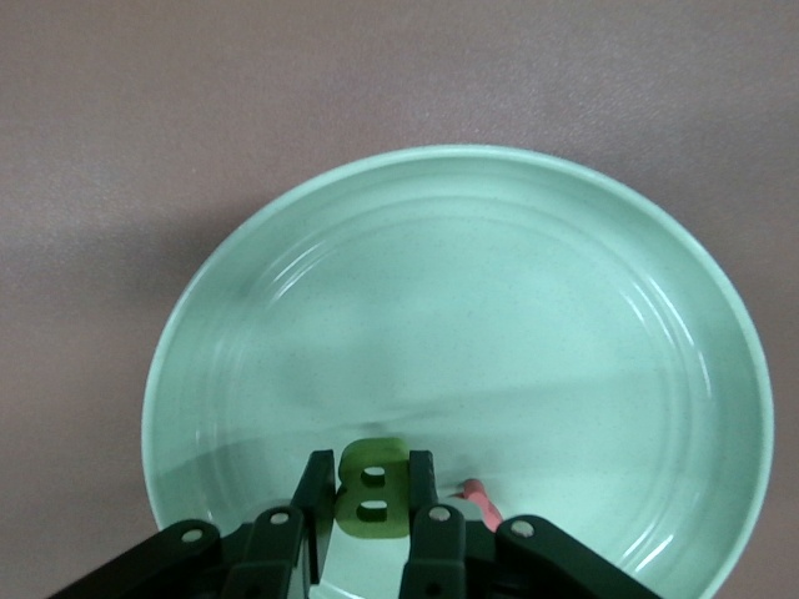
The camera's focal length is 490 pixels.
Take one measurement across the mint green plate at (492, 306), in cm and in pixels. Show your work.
Real size ≈ 18.0 cm
Edges: (172, 314), (770, 398)
Size in pixels = √((770 - 172)² + (398 - 314)²) = 604 px
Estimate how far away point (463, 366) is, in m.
0.17
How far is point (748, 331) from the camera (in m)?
0.14
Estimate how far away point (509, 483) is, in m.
0.18
